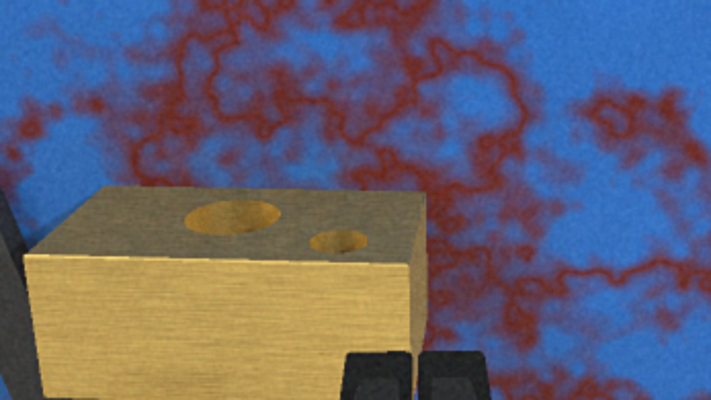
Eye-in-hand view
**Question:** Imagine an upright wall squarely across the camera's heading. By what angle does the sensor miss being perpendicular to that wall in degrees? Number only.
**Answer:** 22

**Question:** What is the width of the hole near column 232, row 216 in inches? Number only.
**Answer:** 1.0

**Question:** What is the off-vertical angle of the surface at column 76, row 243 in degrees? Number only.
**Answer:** 0

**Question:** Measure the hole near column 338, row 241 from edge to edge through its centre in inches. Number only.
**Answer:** 0.6

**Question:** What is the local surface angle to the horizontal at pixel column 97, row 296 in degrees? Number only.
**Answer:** 0

